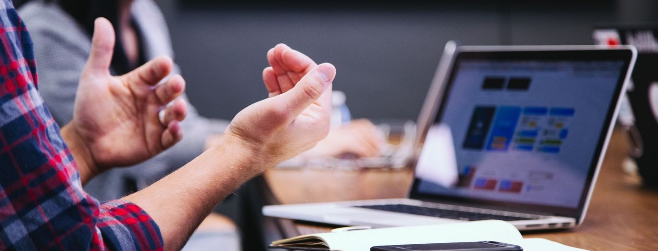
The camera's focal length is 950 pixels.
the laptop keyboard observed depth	104.0 centimetres
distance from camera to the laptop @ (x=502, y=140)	109.3 centimetres
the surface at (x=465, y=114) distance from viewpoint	114.8 centimetres
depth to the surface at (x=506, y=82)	112.4 centimetres
